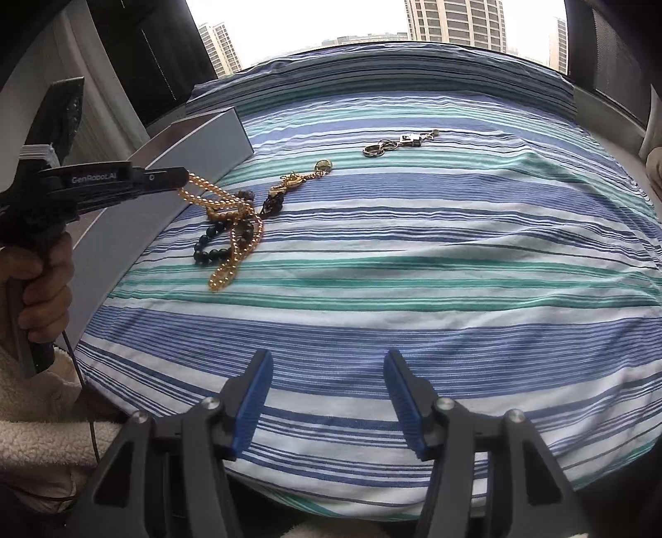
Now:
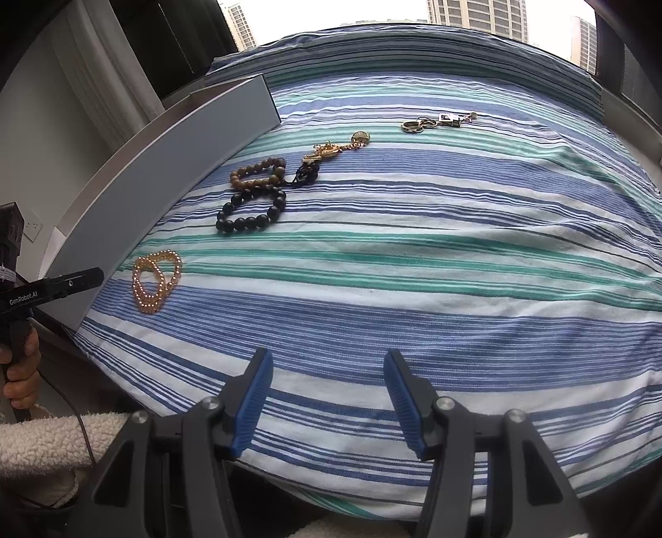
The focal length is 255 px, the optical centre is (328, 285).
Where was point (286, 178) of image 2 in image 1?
[255, 210]
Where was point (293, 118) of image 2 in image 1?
[265, 147]
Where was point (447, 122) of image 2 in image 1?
[408, 142]
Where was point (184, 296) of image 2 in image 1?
[166, 320]
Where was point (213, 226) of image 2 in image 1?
[191, 257]
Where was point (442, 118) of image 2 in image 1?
[402, 139]
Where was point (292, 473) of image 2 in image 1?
[258, 473]
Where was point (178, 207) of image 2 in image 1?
[161, 238]
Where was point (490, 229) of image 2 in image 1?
[439, 246]
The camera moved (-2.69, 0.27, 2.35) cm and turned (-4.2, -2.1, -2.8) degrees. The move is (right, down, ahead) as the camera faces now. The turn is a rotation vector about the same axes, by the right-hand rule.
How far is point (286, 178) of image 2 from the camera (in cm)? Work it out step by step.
Same point in image 1: (255, 210)
Lens distortion: too large to triangulate
Depth ≈ 26.5 cm
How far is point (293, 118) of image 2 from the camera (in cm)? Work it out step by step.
Same point in image 1: (265, 147)
Lens distortion: too large to triangulate
Depth ≈ 35.8 cm
